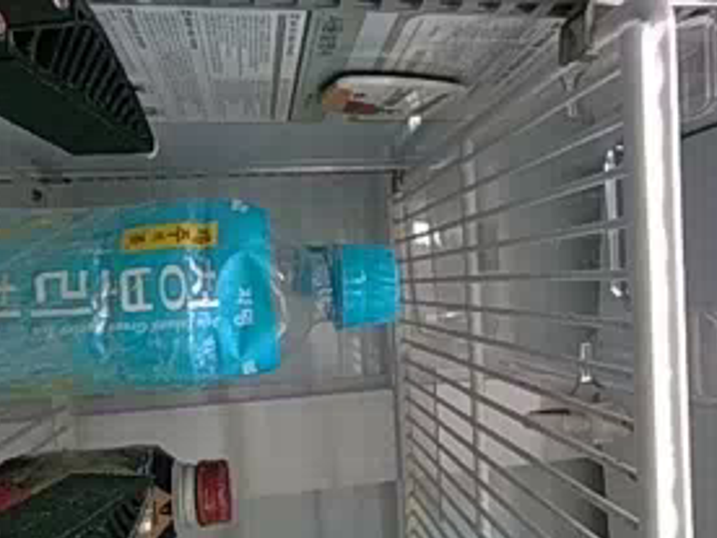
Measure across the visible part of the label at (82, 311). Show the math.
Actual size ≈ 5.8 cm
Edge pixels: (79, 211), (86, 390)
Size in pixels = sqrt((86 - 79)^2 + (390 - 211)^2) = 179 px
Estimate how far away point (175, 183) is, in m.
0.462
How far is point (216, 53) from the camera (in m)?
0.229
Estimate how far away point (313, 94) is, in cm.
28.6
